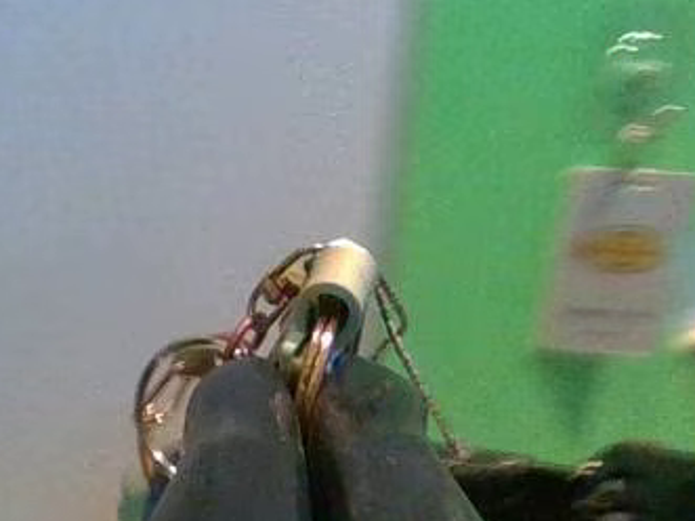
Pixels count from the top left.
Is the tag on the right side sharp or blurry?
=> Blurry, looks out of focus
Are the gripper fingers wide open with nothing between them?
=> No, they're holding a metal piece
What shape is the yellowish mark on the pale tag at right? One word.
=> Oval
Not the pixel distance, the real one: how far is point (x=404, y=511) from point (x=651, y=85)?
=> Roughly 36.2 centimetres.
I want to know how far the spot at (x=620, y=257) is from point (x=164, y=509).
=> Roughly 36.3 centimetres.
